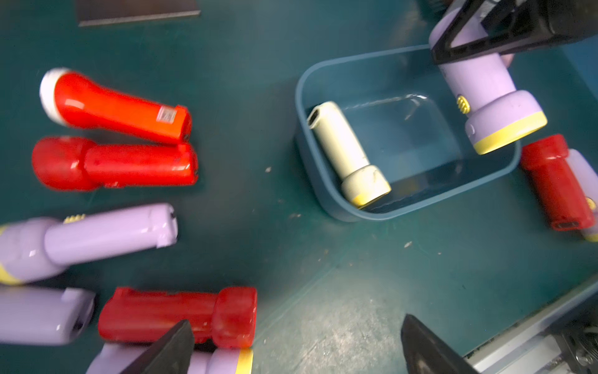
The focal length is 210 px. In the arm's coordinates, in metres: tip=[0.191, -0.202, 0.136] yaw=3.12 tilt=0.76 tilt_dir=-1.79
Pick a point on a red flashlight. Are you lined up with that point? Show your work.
Red flashlight: pixel (113, 107)
Where the gripper would land if lowered vertically: (272, 285)
Gap right in the image ≈ -0.157 m
Gap up in the image ≈ 0.154 m
Image right, in the arm's axes = (cos(yaw), sin(yaw)) = (cos(3.12), sin(3.12)) = (-1.000, 0.022)
Image up, in the arm's axes = (-sin(yaw), cos(yaw)) = (-0.022, -1.000)
Move = gap right × image right + gap up × image up = -0.157 × (-1.000, 0.022) + 0.154 × (-0.022, -1.000) = (0.154, -0.157) m
Goal = tip + move = (0.191, -0.202) + (0.154, -0.157) = (0.345, -0.359) m
Length of the move = √(0.154² + (-0.157)²) = 0.220 m
Lined up (within 0.02 m)? 0.220 ≥ 0.02, so no
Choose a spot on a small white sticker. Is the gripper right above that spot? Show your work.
Small white sticker: pixel (166, 114)
Where the gripper would land if lowered vertically: (272, 285)
Gap right in the image ≈ -0.113 m
Gap up in the image ≈ 0.155 m
Image right, in the arm's axes = (cos(yaw), sin(yaw)) = (cos(3.12), sin(3.12)) = (-1.000, 0.022)
Image up, in the arm's axes = (-sin(yaw), cos(yaw)) = (-0.022, -1.000)
Move = gap right × image right + gap up × image up = -0.113 × (-1.000, 0.022) + 0.155 × (-0.022, -1.000) = (0.110, -0.157) m
Goal = tip + move = (0.191, -0.202) + (0.110, -0.157) = (0.301, -0.359) m
Length of the move = √(0.110² + (-0.157)²) = 0.192 m
Lined up (within 0.02 m)? 0.192 ≥ 0.02, so no
